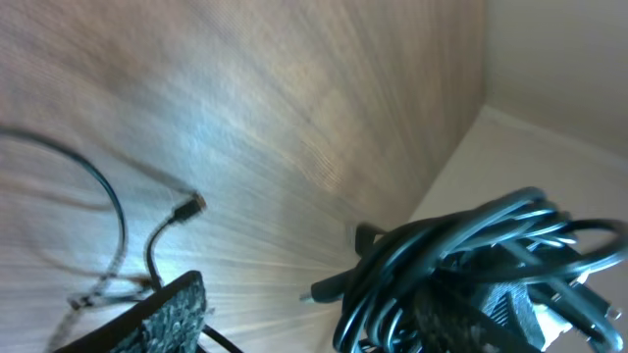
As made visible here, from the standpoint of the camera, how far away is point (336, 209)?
47.5cm

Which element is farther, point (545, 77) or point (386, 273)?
point (545, 77)

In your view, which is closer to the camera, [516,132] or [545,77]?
[545,77]

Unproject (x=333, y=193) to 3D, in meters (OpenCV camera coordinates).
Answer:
(0.026, 0.023, 0.446)

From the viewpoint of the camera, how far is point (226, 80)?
0.238 metres

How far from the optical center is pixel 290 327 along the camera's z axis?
0.579m

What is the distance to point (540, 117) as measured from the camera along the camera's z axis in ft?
2.310

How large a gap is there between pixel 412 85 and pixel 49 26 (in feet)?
1.360

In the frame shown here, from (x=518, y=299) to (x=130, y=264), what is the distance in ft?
0.872

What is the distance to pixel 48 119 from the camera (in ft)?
0.561

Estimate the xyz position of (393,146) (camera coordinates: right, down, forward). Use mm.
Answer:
(128, -50, 515)

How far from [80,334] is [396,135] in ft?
1.475

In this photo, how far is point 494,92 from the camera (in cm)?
71.9

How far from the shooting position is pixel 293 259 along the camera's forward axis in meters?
0.456

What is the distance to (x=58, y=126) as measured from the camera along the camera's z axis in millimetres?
175

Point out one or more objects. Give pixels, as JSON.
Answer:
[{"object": "knot", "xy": [461, 265]}]

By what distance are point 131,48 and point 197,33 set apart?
1.66 inches

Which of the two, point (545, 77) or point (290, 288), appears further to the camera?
point (545, 77)
